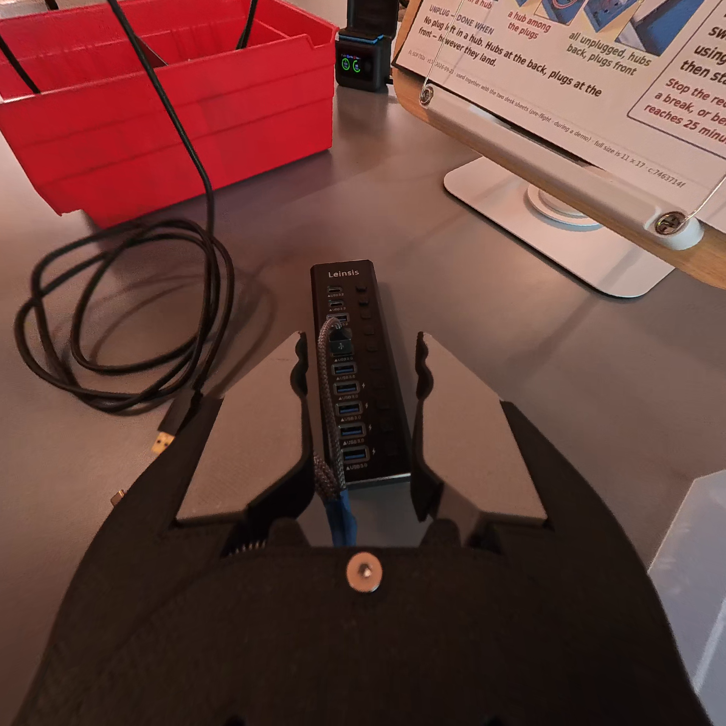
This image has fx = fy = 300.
Please identify which of the point at <724, 21> and the point at <235, 73> is nearest the camera. -> The point at <724, 21>, by the look of it.
Let me know whether the point at <455, 95> is farther from the camera than 10 cm. -> Yes.
is the camera less than 13 cm away from the point at <194, 210> -> No.
I'm trying to tell which is farther from the camera, the point at <587, 115> or the point at <246, 60>. -> The point at <246, 60>, it's more distant.
Along the viewing direction, how far away is the point at <232, 122>? -> The depth is 28.5 cm.
